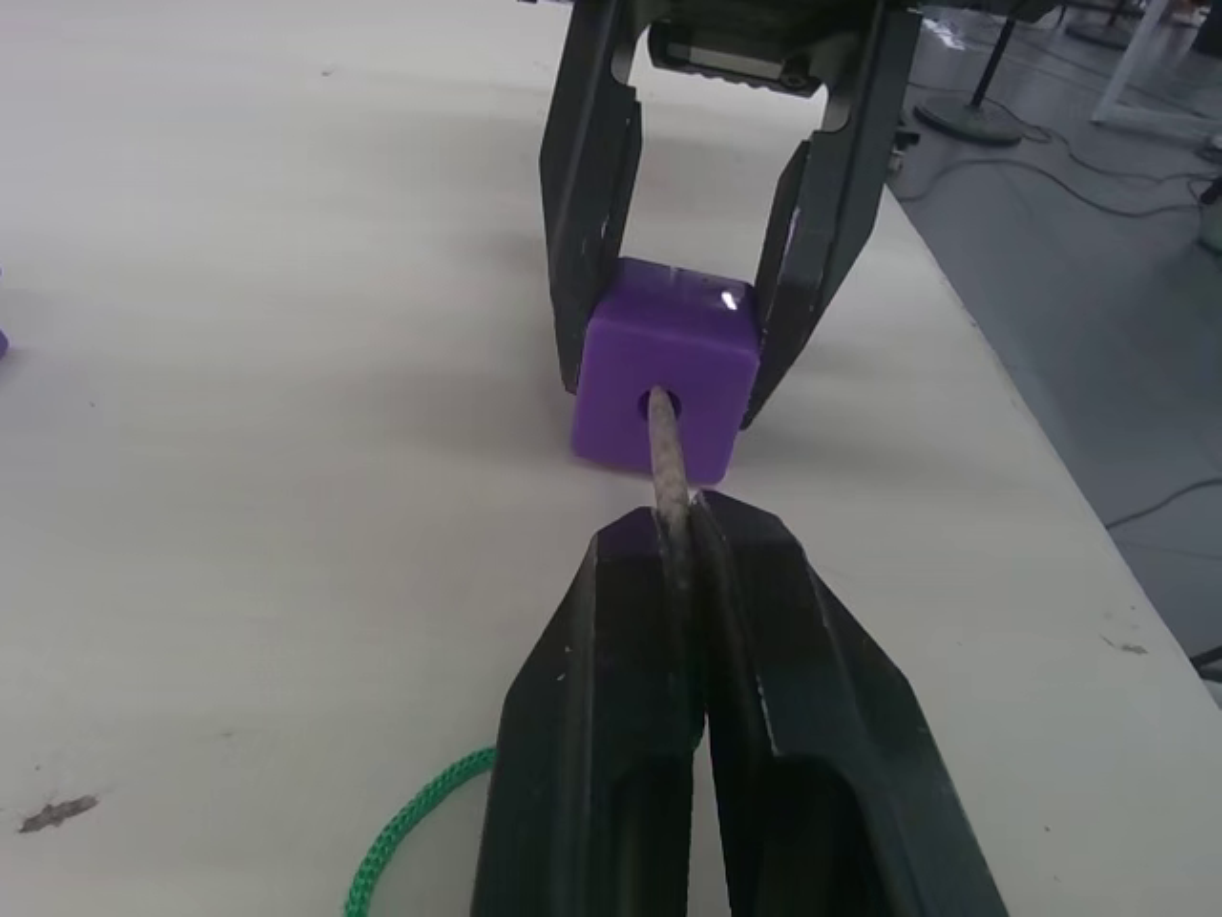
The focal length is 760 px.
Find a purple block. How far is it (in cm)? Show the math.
Pixel: (673, 329)
Edge pixels: (584, 354), (748, 387)
Apparent size = sqrt((748 - 584)**2 + (387 - 354)**2) = 167 px
Actual size ~ 2.9 cm
Distance from the camera = focal length * actual size / apparent size = 760 * 2.9 / 167 = 13.2 cm
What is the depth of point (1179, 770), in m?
0.113
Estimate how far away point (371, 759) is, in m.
0.099
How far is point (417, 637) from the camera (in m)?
0.112
